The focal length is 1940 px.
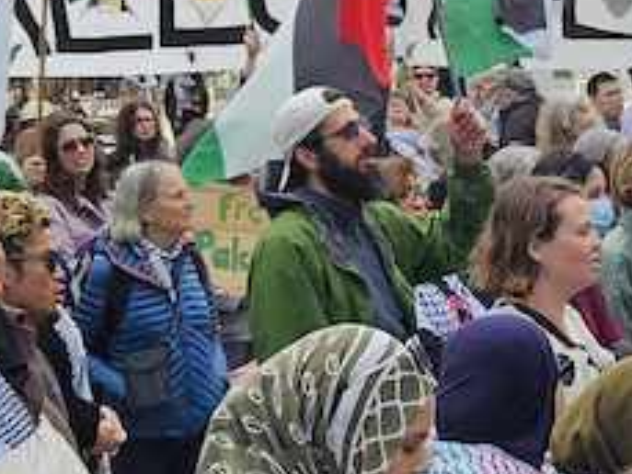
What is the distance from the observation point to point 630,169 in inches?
244

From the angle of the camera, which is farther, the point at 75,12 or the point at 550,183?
the point at 75,12

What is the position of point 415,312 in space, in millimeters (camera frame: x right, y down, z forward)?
(303, 232, 5917)

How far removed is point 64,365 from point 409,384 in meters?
2.60

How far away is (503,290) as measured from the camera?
530 cm

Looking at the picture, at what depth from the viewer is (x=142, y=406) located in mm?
6290

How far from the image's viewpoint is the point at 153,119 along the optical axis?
33.0ft

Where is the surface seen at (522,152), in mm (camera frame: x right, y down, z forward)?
(872, -357, 8147)

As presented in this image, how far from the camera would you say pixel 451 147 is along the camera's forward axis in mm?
7157

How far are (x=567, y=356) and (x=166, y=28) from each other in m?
6.80

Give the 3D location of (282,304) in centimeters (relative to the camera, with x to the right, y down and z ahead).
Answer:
(-9, 20, 570)

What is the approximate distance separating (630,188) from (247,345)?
269 centimetres

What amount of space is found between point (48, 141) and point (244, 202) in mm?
840

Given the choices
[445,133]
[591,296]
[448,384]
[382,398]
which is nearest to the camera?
[382,398]

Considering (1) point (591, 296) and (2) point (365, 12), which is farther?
(2) point (365, 12)

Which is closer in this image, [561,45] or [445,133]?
[445,133]

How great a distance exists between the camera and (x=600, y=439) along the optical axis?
3.42 meters

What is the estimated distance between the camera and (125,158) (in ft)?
32.6

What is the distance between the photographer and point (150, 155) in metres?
9.84

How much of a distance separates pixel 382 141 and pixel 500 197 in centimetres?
191

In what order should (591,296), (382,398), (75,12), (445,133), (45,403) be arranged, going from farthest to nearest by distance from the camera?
(75,12) → (445,133) → (591,296) → (45,403) → (382,398)

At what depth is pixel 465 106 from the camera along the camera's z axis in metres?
7.24

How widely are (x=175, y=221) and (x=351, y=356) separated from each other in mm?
3358
